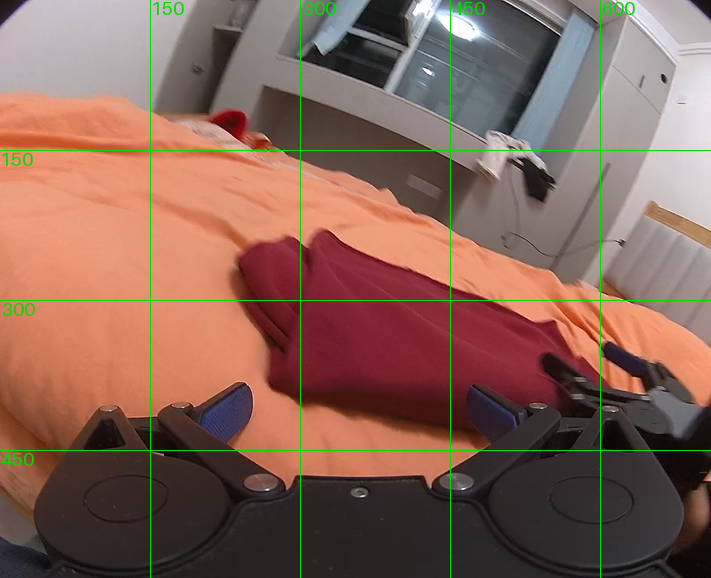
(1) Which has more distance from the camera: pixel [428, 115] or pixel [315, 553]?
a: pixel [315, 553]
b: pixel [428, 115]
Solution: b
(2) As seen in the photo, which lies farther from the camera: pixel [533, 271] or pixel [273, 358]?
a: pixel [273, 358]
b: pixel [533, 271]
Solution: b
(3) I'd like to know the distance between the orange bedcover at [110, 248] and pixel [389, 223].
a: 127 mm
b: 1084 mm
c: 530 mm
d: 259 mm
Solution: c
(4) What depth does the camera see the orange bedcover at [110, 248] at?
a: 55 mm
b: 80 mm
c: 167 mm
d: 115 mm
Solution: c
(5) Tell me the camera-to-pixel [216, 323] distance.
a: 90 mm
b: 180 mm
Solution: b
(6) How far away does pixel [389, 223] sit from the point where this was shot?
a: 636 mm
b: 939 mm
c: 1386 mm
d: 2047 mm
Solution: a
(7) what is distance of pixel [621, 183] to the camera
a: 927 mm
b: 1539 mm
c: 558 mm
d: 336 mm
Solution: b
